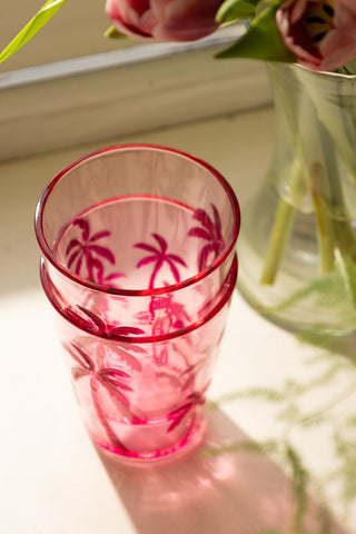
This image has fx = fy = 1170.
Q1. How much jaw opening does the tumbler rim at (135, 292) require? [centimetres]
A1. Roughly 9 cm.

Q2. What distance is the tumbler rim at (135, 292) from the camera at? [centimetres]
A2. Roughly 52 cm.

